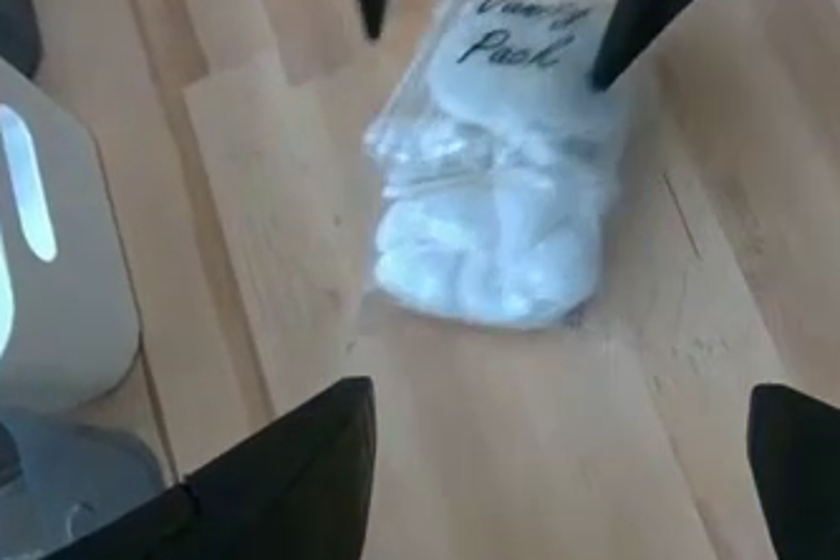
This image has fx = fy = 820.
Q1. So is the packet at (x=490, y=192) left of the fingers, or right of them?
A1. Left

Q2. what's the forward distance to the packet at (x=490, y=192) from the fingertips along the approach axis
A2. Around 18.0 centimeters

